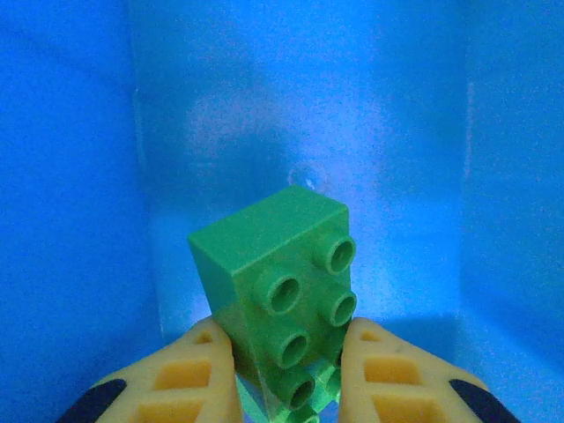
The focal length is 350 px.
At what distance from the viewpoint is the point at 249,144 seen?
130 millimetres

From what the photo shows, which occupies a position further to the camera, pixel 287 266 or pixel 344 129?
pixel 344 129

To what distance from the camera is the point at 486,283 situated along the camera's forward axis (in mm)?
127

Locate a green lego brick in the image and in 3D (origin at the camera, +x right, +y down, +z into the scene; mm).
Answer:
[282, 282], at (0, 13, 62)

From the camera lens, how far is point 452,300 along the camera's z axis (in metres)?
0.144

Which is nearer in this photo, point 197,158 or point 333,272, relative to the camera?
point 333,272

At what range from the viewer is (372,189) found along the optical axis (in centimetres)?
13.5

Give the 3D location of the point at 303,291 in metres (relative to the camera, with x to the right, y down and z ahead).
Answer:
(0.004, 0.017, 0.073)

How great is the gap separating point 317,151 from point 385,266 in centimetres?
5.4

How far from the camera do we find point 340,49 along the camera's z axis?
12.6 centimetres

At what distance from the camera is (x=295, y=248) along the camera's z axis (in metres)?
0.067

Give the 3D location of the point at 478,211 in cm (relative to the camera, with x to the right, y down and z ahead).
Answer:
(7.4, 0.0, 12.9)

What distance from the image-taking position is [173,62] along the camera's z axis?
0.124 meters

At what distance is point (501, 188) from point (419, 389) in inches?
3.42

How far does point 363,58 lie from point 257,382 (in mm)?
113

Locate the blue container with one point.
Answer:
[80, 176]

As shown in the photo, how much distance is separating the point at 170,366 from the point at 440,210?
114mm

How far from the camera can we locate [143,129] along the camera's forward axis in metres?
0.126
